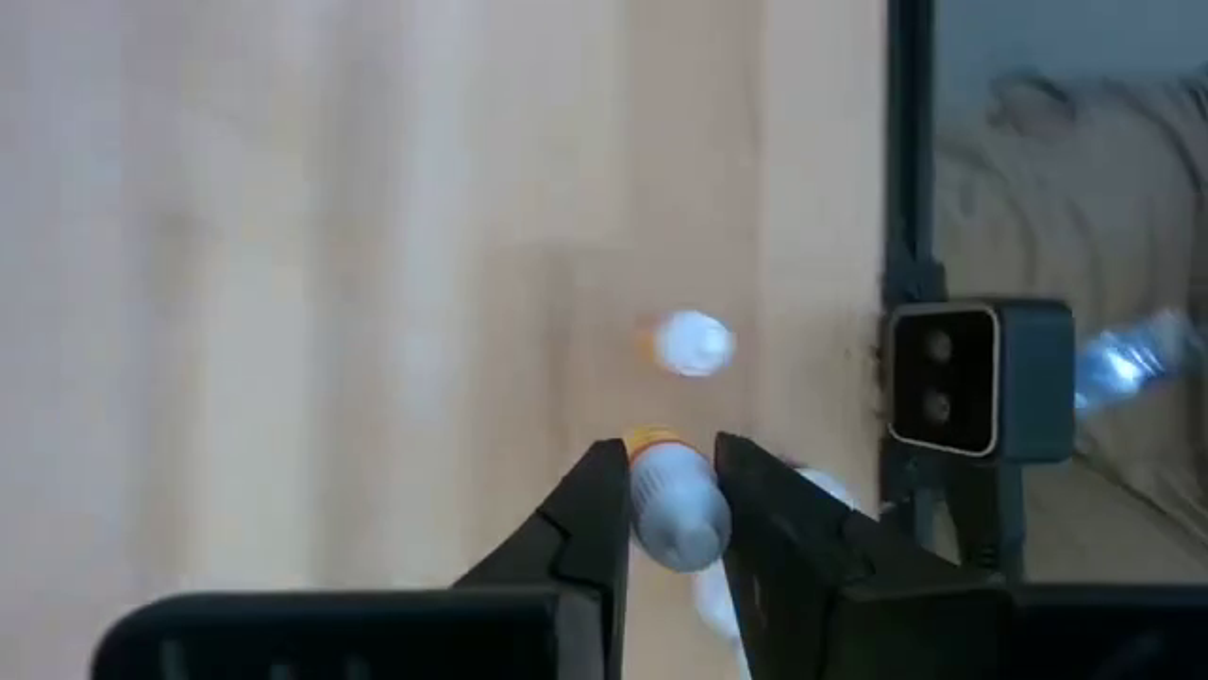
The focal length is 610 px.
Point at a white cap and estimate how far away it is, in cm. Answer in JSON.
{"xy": [693, 340], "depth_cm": 16.2}
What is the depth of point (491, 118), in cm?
19.2
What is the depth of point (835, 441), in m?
0.21
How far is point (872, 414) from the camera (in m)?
0.21
